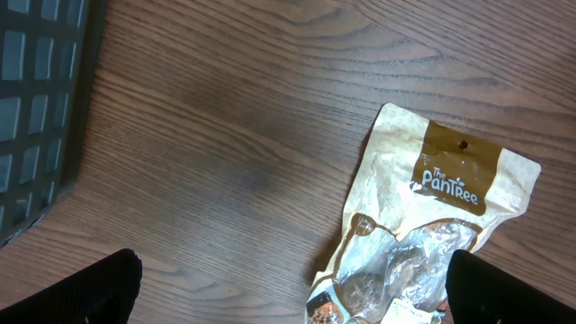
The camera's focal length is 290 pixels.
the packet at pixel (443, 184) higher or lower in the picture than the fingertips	higher
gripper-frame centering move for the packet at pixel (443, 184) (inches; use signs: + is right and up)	(5.2, -2.1)
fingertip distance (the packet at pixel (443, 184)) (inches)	8.0
